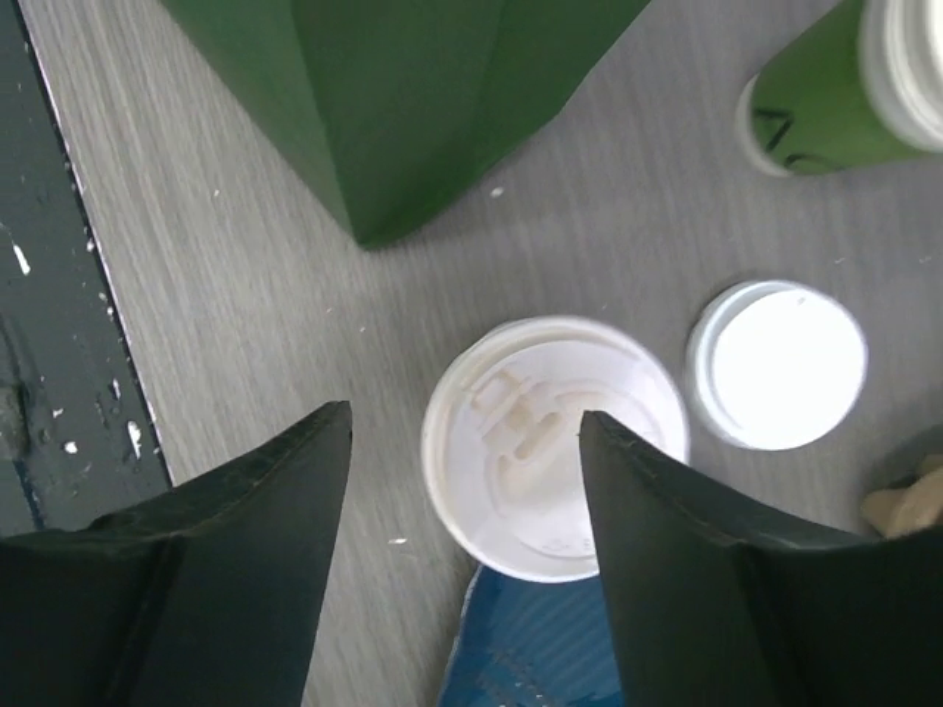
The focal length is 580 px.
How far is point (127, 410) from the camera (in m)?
0.272
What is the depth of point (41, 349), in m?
0.264
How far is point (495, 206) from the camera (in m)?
0.293
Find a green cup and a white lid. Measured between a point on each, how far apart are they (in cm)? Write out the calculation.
Green cup: at (849, 96), depth ≈ 22.9 cm
White lid: at (506, 411), depth ≈ 18.0 cm
Gap across the image ≈ 18.6 cm
Depth gap = 22.9 − 18.0 = 4.9 cm
Straight-line distance = √(gap across the image² + depth gap²) = √(18.6² + 4.9²) = 19.2 cm
